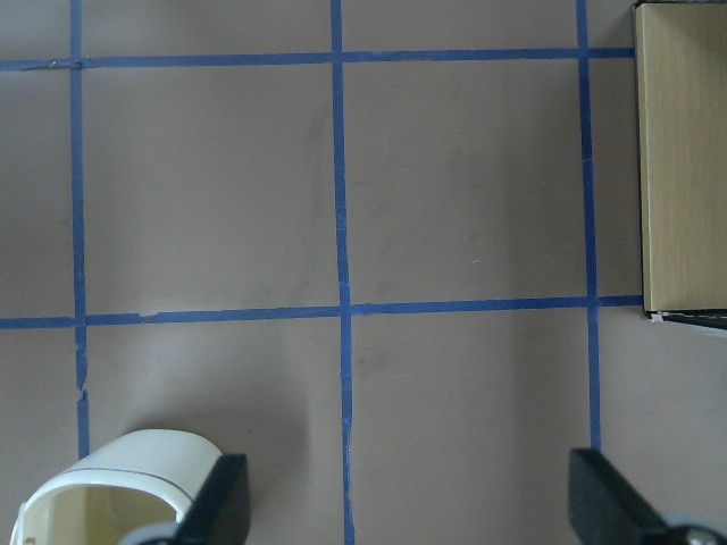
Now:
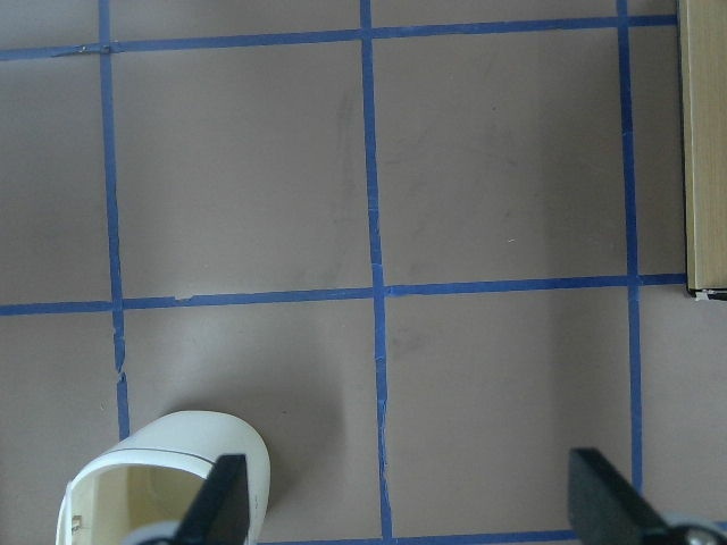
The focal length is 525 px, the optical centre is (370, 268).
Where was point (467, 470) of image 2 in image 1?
[431, 489]
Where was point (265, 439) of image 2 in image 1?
hidden
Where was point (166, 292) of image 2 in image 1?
[131, 308]
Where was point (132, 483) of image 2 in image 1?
[90, 503]
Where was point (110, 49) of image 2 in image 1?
[81, 64]
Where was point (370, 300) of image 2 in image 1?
[337, 318]
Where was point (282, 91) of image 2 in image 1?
[252, 111]
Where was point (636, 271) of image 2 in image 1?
[595, 293]
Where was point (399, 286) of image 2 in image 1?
[365, 305]
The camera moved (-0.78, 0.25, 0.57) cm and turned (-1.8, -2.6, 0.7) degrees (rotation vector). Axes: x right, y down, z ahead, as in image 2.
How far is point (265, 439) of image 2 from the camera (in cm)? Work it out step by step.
Match in image 1: hidden, so can't triangulate
Depth by eye: about 49.4 cm
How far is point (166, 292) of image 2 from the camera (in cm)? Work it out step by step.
Match in image 1: (131, 308)
Lens distortion: small
Without the rotation = (131, 308) rotated by (1.8, 2.6, -0.7) degrees = (160, 294)
Parallax in x = 160 - 166 = -6 px, too small to triangulate
Depth by eye: about 48.8 cm
